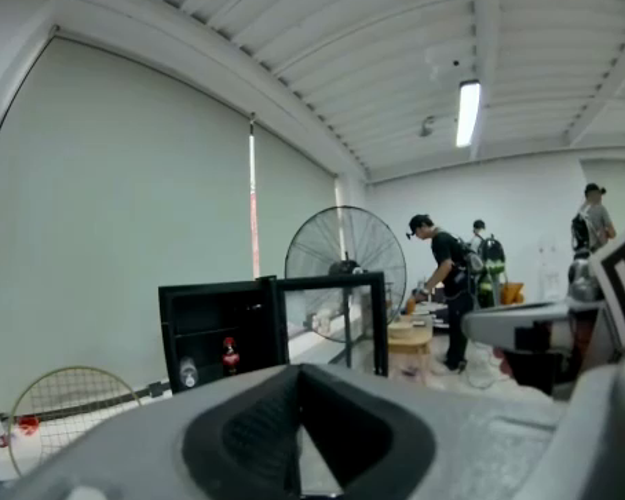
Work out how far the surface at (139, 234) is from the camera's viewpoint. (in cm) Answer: I'd estimate 87.6 cm.
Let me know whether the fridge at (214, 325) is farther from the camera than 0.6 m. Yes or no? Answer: Yes
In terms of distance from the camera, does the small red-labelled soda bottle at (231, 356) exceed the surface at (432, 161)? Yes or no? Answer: No
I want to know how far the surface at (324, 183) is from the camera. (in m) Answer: It's about 2.670 m away.
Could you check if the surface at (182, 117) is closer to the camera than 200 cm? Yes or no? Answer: Yes
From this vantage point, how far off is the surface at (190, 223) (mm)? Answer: Around 1136 mm.
